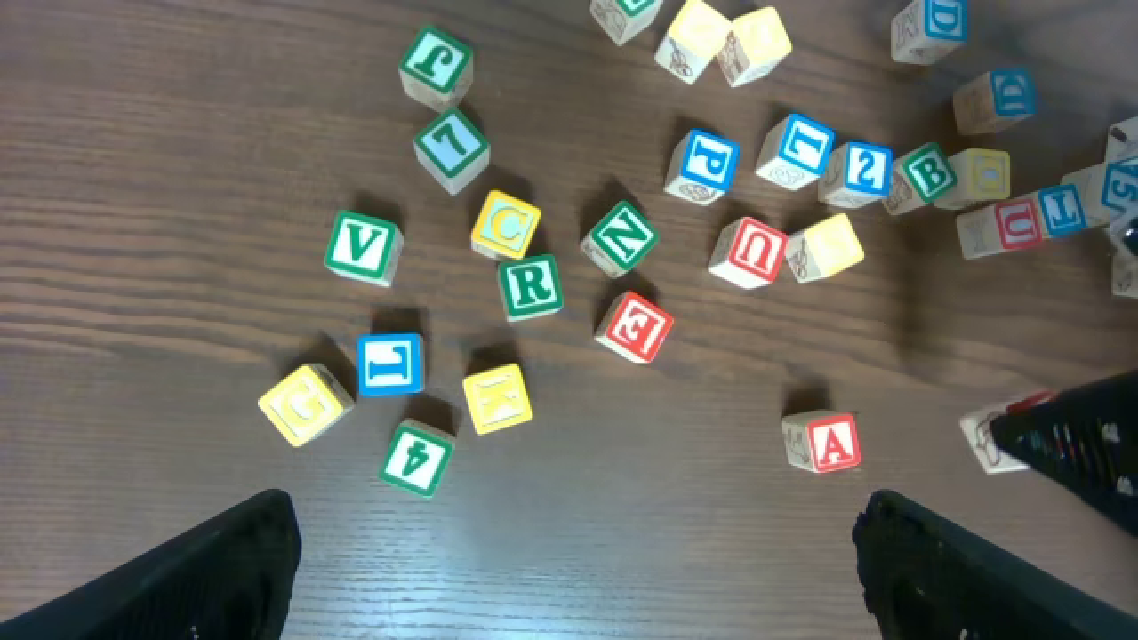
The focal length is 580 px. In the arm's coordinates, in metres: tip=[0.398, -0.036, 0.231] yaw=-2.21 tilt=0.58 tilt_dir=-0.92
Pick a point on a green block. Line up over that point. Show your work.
Green block: pixel (527, 276)
Going straight down, the gripper lands at: (500, 426)
Offset right in the picture ≈ 0.013 m
Offset up in the picture ≈ 0.078 m
Picture right, in the arm's axes = (cos(yaw), sin(yaw)) = (cos(-2.21), sin(-2.21)) = (-0.597, -0.803)
Picture up, in the arm's axes = (-sin(yaw), cos(yaw)) = (0.803, -0.597)
Move = offset right × picture right + offset up × picture up = 0.013 × (-0.597, -0.803) + 0.078 × (0.803, -0.597) = (0.055, -0.057) m
New position = tip + move = (0.398, -0.036) + (0.055, -0.057) = (0.453, -0.093) m
Length of the move = √(0.055² + (-0.057)²) = 0.079 m
Lined up before the move (within 0.02 m)? 0.079 ≥ 0.02, so no
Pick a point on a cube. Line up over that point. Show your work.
Cube: pixel (801, 141)
Going straight down, the gripper lands at: (500, 426)
Offset right in the picture ≈ 0.172 m
Offset up in the picture ≈ 0.164 m
Picture right, in the arm's axes = (cos(yaw), sin(yaw)) = (cos(-2.21), sin(-2.21)) = (-0.597, -0.803)
Picture up, in the arm's axes = (-sin(yaw), cos(yaw)) = (0.803, -0.597)
Move = offset right × picture right + offset up × picture up = 0.172 × (-0.597, -0.803) + 0.164 × (0.803, -0.597) = (0.029, -0.236) m
New position = tip + move = (0.398, -0.036) + (0.029, -0.236) = (0.427, -0.272) m
Length of the move = √(0.029² + (-0.236)²) = 0.238 m
Lined up before the move (within 0.02 m)? 0.238 ≥ 0.02, so no
